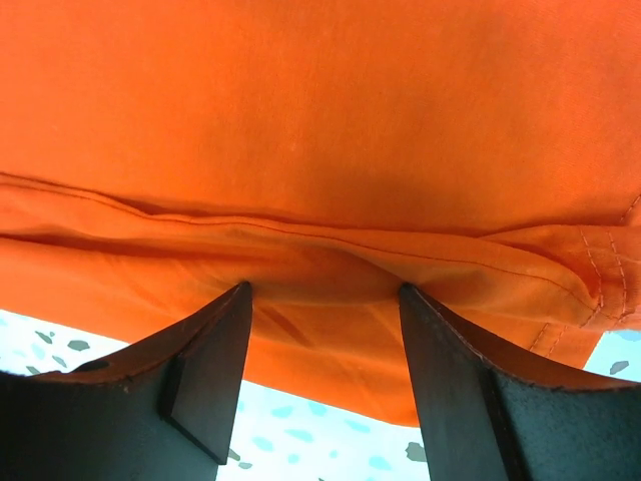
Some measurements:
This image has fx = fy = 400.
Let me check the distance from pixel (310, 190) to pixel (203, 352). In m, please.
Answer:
about 0.065 m
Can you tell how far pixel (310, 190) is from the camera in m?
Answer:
about 0.135 m
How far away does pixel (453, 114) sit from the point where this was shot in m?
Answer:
about 0.115 m
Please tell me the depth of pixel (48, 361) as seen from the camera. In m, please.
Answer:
about 0.215 m
